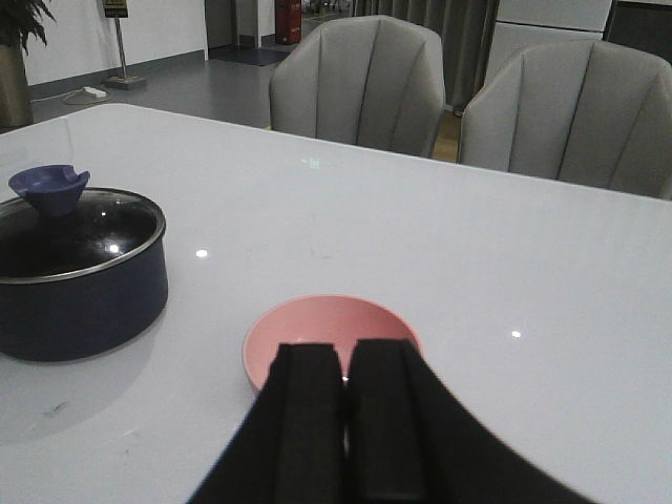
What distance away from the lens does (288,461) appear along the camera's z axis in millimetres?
76

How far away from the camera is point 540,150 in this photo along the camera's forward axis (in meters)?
1.218

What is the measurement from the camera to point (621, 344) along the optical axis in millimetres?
495

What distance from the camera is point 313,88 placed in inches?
54.11

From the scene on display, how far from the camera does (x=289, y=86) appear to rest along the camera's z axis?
4.419 feet

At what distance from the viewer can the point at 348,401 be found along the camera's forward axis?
0.099 meters

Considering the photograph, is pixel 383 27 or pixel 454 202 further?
pixel 383 27

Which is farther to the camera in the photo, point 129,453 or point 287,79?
point 287,79

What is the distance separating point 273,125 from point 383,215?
76.7cm

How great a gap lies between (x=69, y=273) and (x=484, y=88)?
3.375 ft

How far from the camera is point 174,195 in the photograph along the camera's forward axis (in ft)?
2.434

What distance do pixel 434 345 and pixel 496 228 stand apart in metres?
0.269

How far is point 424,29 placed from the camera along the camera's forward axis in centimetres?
132.8

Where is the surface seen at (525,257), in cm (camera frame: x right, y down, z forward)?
(23.3, 2.2, 62.9)

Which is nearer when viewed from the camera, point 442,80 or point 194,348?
point 194,348

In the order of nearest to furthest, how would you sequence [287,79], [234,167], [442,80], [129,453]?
1. [129,453]
2. [234,167]
3. [442,80]
4. [287,79]

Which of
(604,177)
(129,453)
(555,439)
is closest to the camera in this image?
(129,453)

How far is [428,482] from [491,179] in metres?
0.815

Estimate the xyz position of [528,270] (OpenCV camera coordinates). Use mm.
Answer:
(227, 35, 603)

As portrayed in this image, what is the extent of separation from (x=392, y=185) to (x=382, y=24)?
0.729 meters

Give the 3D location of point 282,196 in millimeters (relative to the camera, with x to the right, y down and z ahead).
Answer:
(-73, -62, 751)

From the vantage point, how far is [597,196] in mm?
794

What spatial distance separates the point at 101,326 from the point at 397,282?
0.297 m
